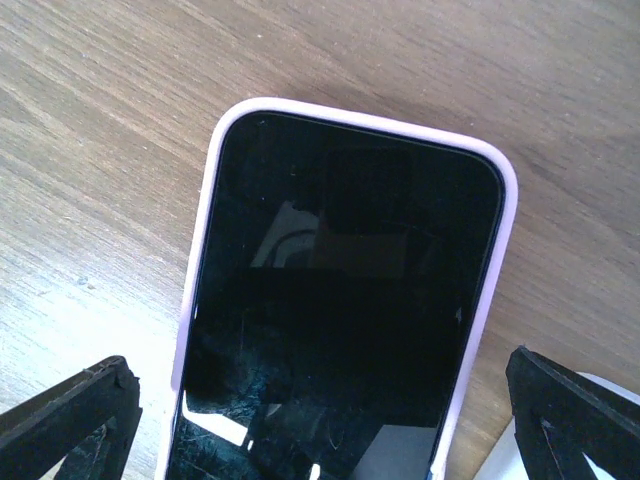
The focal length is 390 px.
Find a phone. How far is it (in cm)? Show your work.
Location: (352, 234)
Opposite edges: (186, 282), (480, 334)
Span in pixels = √((480 − 186)² + (334 − 282)²) = 299 px
Actual span ≈ 7.5 cm
Distance = focal length × actual span ÷ span in pixels = 390 × 7.5 ÷ 299 = 9.8 cm
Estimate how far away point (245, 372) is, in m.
0.10
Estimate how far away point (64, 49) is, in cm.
10.8
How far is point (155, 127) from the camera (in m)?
0.11
